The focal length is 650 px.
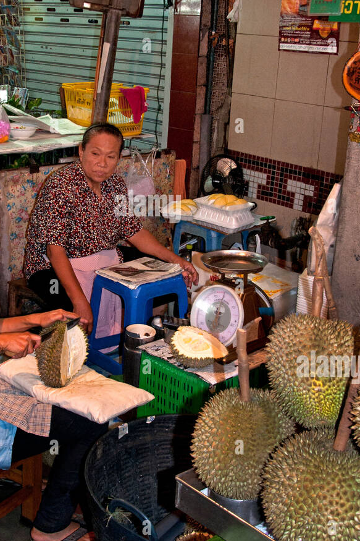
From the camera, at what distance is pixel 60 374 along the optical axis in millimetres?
2546

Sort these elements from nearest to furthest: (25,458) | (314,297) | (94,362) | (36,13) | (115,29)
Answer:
(314,297)
(25,458)
(94,362)
(115,29)
(36,13)

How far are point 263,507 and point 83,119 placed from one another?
437 cm

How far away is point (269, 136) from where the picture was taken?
19.0 feet

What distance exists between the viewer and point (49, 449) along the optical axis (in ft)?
9.19

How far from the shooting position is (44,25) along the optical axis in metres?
7.95

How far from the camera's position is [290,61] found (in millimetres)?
5427

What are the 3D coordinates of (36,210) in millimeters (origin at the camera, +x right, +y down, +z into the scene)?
(-824, -343, 3685)

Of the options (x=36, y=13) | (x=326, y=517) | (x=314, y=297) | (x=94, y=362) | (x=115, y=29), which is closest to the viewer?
(x=326, y=517)

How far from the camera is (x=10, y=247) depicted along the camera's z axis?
4171mm

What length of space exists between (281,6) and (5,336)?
4.01m

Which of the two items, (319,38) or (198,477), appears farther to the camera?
(319,38)

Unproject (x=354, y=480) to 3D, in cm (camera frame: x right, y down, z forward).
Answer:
(34, 40, 130)

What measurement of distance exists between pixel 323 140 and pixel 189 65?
1539 mm

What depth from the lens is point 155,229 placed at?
194 inches

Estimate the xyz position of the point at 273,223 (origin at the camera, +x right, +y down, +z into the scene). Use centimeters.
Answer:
(84, -42, 588)

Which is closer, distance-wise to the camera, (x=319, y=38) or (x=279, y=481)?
(x=279, y=481)

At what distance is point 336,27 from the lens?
197 inches

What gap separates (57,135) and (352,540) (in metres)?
4.09

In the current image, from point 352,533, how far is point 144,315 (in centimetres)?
243

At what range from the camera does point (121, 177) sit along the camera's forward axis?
428cm

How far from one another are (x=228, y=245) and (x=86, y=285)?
155cm

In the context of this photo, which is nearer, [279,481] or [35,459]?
[279,481]
